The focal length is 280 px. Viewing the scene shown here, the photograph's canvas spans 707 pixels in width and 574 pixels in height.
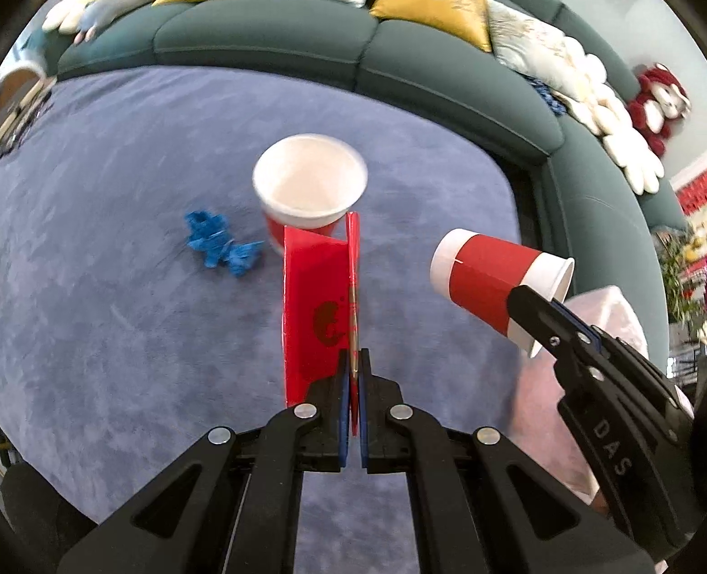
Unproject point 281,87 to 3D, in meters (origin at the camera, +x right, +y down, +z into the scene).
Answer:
(-0.099, -0.273, 0.303)

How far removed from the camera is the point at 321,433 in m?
0.074

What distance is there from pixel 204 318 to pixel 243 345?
0.129 ft

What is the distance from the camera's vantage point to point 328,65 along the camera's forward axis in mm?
605

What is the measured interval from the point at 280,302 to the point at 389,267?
0.102 metres

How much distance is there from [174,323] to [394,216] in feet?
0.745

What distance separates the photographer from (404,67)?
23.03 inches

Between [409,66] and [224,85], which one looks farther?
[409,66]

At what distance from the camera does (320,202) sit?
0.161 metres

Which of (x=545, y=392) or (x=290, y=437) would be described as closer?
(x=290, y=437)

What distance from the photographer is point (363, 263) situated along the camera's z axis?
248 mm

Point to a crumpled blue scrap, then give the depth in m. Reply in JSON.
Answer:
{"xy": [219, 243], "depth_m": 0.204}

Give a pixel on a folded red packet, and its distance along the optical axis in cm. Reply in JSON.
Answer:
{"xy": [315, 307], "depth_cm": 13.5}

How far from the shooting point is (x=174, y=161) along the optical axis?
0.233 metres

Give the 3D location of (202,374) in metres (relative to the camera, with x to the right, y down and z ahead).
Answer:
(-0.117, 0.068, 0.186)

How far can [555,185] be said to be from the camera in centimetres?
65.7

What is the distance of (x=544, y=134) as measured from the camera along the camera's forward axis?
0.654 meters

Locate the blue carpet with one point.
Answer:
(104, 284)

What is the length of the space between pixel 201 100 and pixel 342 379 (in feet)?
1.250

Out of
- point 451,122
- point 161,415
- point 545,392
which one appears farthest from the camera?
point 451,122
